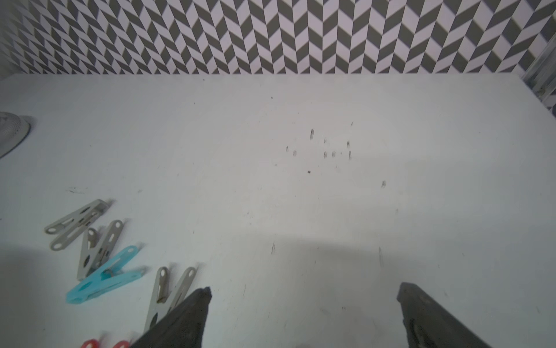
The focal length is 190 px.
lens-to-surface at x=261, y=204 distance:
0.21 m
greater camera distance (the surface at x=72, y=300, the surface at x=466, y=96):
the surface at x=466, y=96
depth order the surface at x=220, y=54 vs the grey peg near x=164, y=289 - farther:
the surface at x=220, y=54
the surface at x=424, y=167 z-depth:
0.23 m
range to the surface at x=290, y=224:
0.20 m
